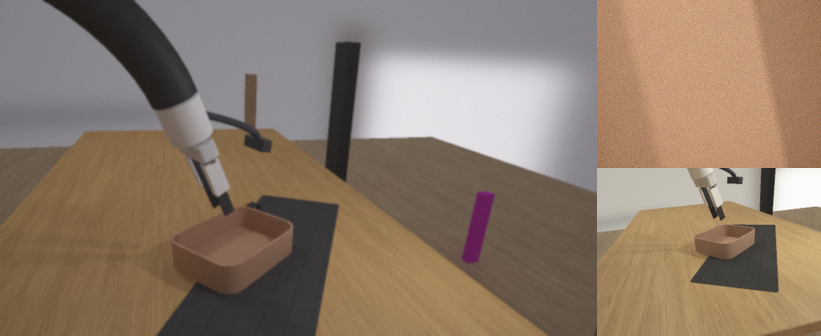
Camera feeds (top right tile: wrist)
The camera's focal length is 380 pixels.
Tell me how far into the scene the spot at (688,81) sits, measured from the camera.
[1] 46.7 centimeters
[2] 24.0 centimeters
2
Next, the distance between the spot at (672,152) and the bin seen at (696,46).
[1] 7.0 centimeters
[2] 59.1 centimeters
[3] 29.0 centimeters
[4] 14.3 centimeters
1
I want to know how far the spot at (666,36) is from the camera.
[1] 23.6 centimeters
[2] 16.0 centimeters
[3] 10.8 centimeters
1
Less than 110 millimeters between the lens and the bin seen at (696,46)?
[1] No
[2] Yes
1
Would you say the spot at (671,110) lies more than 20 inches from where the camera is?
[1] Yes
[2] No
2
